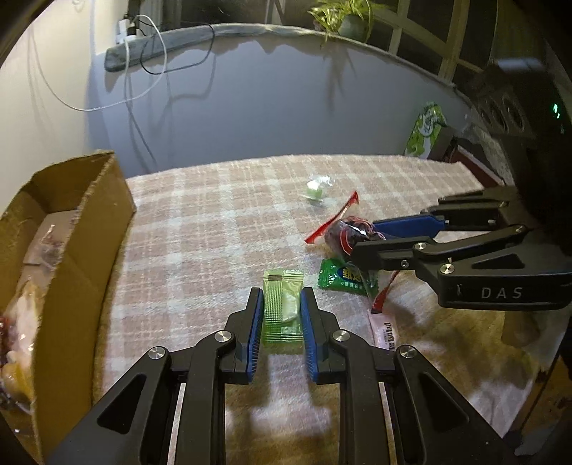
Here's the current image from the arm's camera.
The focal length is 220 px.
[request] How far back from the lens is the surface at column 378, row 361?
[reply] about 6.6 centimetres
[request] Where along the depth axis is the surface at column 198, row 171, counting from the camera?
[reply] about 22.4 centimetres
[request] What's the as-the-crow-flies distance from the surface at column 378, row 361 to the surface at column 138, row 337?
[reply] about 13.9 centimetres
[request] How much distance separates the camera from the surface at column 138, row 337?
[reply] about 11.1 centimetres
[request] Ranking the surface at column 352, row 188 and the surface at column 466, row 190 by distance from the camera, which comes out farther?
[reply] the surface at column 466, row 190
[request] Distance of the surface at column 331, row 417 from the lens?
[reply] about 9.4 centimetres
[request] How far apart are the surface at column 466, row 190 and the surface at column 266, row 292 in real space, point to point?
[reply] about 40.1 centimetres
[request] The surface at column 266, row 292 is how far from the camera?
[reply] about 12.4 centimetres
